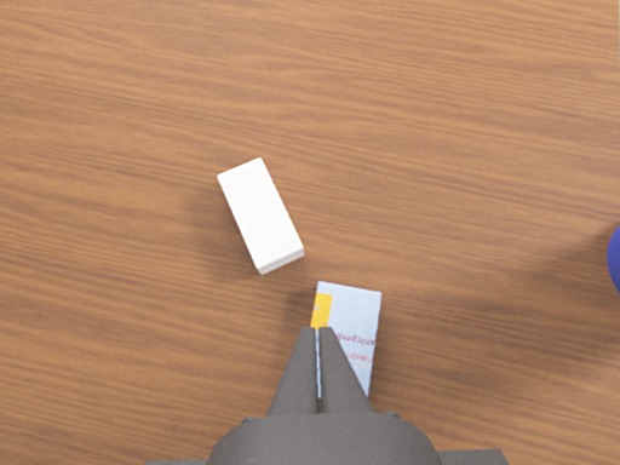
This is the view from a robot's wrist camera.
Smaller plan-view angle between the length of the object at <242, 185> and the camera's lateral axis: 65 deg
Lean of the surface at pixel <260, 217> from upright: 90 deg
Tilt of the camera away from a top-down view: 17 deg
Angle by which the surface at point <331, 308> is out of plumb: 90 deg
